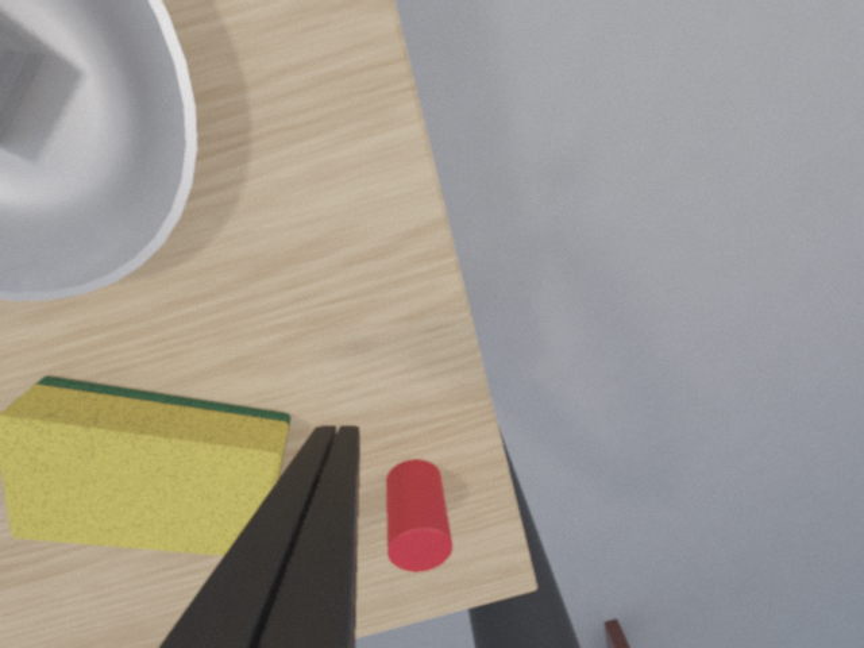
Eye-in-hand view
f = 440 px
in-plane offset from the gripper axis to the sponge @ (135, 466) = left 10 centimetres; down 6 centimetres
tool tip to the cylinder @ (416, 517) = 11 centimetres
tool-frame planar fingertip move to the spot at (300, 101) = left 2 centimetres; up 8 centimetres
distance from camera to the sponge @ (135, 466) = 18 centimetres
